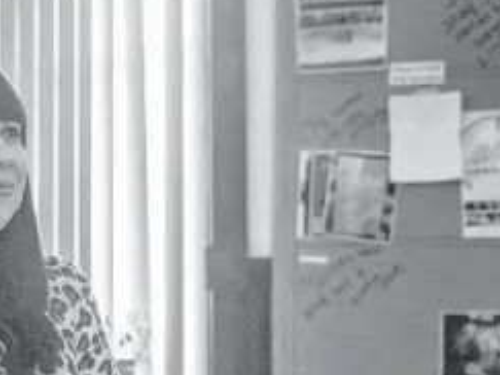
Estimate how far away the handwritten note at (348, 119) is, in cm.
347.5
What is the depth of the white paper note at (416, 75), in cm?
341.4
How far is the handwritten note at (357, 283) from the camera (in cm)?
341.6
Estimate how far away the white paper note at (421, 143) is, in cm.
339.3
